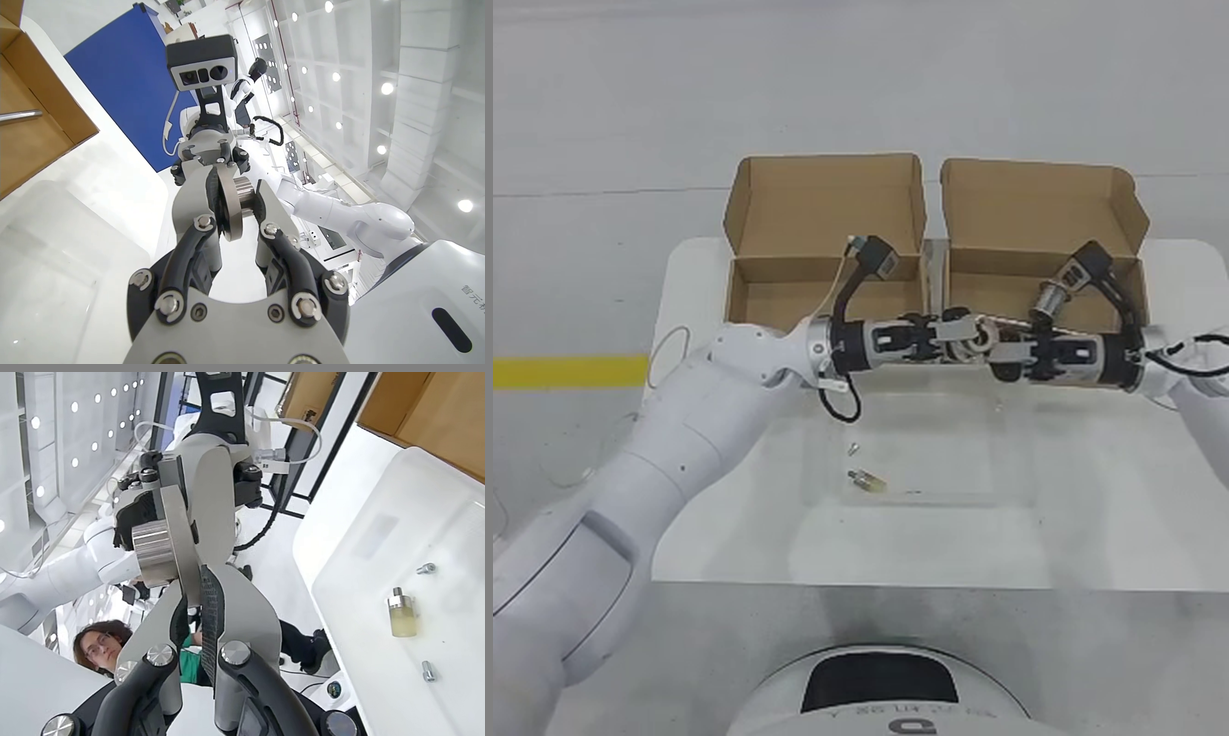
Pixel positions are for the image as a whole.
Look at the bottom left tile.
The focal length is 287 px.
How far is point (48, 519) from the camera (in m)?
4.74
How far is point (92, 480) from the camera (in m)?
5.58
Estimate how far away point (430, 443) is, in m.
0.34
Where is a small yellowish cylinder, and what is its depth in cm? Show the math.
Pixel: (401, 618)
Opposite edges: (398, 587), (406, 637)
Size in the image = √((406 - 398)² + (637 - 587)²) = 51 px
True size ≈ 6.0 cm
Depth = focal length × true size / size in the image = 287 × 6.0 / 51 = 33.8 cm
